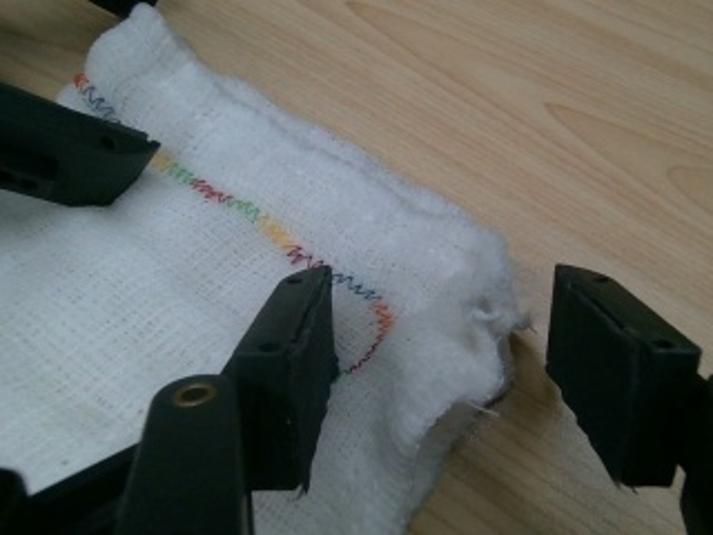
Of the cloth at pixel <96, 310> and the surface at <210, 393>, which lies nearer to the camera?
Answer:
the surface at <210, 393>
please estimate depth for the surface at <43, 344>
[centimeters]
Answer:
9.4 centimeters
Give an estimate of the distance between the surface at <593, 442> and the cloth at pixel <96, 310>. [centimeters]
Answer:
9.2 centimeters
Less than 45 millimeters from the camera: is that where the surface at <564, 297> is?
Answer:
no
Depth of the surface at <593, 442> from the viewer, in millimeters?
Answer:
74 millimeters
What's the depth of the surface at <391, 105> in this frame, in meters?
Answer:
0.142 meters
